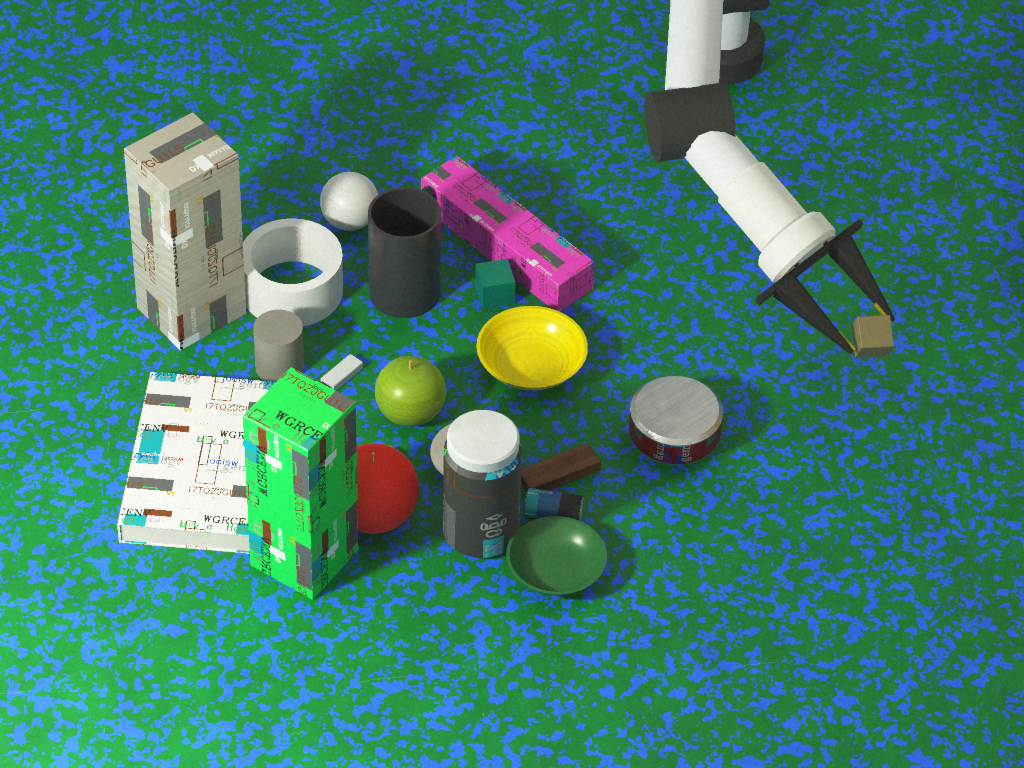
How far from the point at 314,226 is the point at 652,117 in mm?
357

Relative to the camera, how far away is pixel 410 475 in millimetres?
3072

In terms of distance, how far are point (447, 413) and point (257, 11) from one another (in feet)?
1.91

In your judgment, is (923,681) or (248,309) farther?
(248,309)

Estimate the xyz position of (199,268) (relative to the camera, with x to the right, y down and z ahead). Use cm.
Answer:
(-28.7, -10.6, 318.8)

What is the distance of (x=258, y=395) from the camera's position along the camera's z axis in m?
3.18

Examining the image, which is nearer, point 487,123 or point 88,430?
point 88,430

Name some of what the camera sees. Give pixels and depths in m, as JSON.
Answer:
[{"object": "box", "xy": [301, 482], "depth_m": 2.939}, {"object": "block", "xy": [872, 336], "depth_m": 3.100}]

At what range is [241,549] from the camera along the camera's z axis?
3.08 meters

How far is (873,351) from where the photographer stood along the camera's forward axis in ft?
10.20

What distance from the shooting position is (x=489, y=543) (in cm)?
306.7

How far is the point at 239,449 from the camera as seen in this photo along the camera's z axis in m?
3.13

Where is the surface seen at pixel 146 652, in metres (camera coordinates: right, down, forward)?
(-0.317, 0.233, 3.009)

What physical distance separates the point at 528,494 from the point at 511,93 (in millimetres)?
550

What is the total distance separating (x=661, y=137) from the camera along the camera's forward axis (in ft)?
10.26

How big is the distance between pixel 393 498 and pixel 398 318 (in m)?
0.28

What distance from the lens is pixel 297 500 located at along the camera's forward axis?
116.59 inches

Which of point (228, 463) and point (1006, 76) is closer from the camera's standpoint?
point (228, 463)
